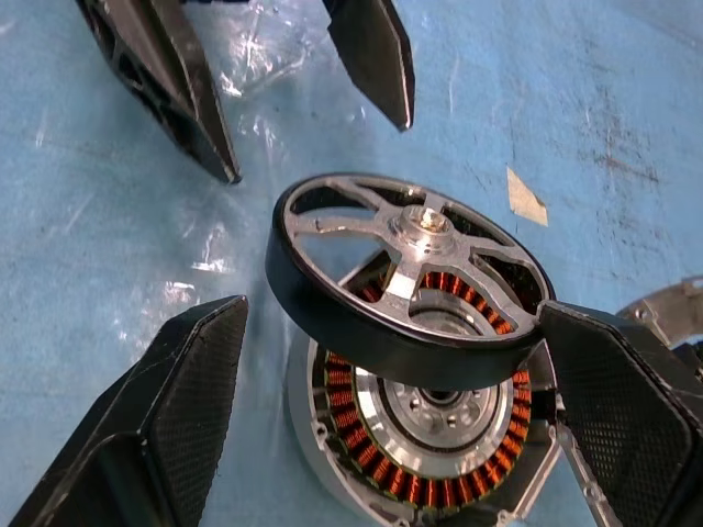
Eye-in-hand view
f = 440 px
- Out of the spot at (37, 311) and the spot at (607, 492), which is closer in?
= spot at (607, 492)
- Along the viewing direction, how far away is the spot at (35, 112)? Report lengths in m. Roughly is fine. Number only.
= 0.15
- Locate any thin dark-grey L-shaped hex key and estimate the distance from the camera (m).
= no thin dark-grey L-shaped hex key in this image
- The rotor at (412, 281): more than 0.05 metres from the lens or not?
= yes
